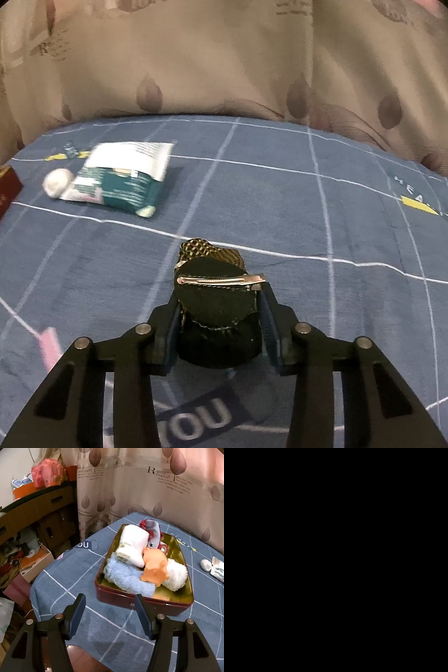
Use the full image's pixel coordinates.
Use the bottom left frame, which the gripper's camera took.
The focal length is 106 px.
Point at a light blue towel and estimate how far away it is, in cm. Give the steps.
Position in the image: (125, 577)
Endpoints: (106, 563), (153, 594)
Span in pixels = √((153 − 106)² + (594 − 563)²) = 56 px
Actual span ≈ 10.2 cm
Depth = focal length × actual span ÷ span in pixels = 106 × 10.2 ÷ 56 = 19.3 cm
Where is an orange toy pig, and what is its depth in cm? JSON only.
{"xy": [154, 568], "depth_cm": 16.4}
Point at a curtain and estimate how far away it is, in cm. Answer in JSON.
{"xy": [146, 490], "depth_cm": 41.6}
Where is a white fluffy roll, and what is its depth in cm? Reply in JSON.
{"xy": [176, 576], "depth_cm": 18.4}
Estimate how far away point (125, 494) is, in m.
0.475
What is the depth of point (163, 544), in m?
0.235
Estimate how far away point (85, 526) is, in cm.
64.2
